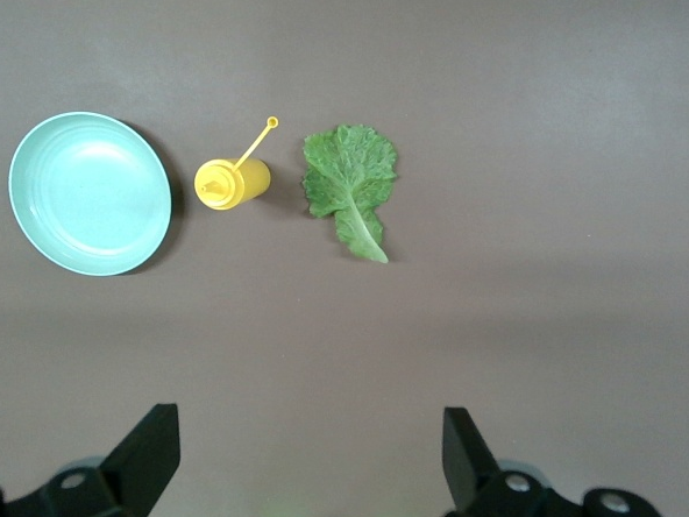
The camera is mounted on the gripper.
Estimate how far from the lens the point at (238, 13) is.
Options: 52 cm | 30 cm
52 cm
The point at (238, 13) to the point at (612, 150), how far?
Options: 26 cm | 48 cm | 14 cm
48 cm
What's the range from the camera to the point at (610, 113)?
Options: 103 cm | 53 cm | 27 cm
53 cm
